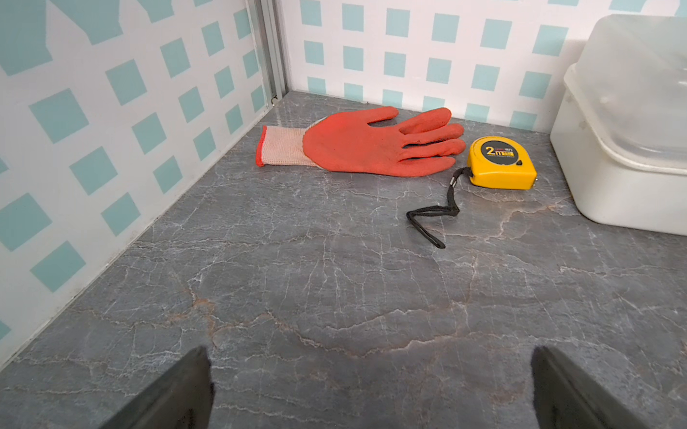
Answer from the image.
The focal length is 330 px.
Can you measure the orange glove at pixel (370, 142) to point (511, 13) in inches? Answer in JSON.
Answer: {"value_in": 8.5}
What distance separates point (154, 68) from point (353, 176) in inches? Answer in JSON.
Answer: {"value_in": 8.7}
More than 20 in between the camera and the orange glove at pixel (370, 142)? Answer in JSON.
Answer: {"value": false}
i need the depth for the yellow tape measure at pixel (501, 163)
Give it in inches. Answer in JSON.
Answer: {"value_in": 11.7}
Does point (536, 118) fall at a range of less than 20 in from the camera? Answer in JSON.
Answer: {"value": true}
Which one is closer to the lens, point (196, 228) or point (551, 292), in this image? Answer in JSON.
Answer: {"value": "point (551, 292)"}
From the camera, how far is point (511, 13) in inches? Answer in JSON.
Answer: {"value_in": 13.5}
